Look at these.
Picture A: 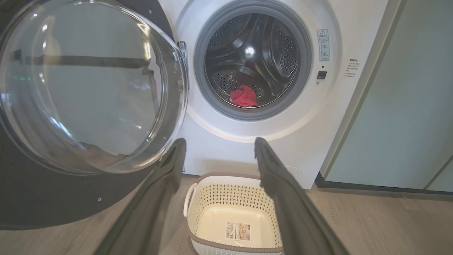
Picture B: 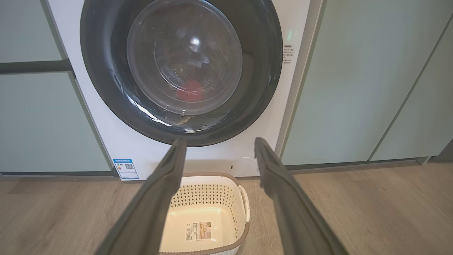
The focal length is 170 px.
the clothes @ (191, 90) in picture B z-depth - 51.0 cm
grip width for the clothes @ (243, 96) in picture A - 8.0 cm
